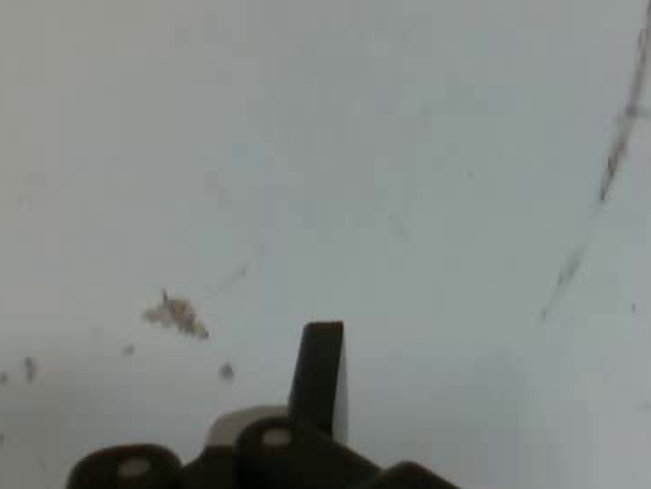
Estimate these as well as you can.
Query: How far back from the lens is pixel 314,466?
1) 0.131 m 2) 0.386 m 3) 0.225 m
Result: 1
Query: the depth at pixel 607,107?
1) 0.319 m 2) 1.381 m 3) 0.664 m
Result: 1
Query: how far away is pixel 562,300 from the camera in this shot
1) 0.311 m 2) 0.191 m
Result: 1
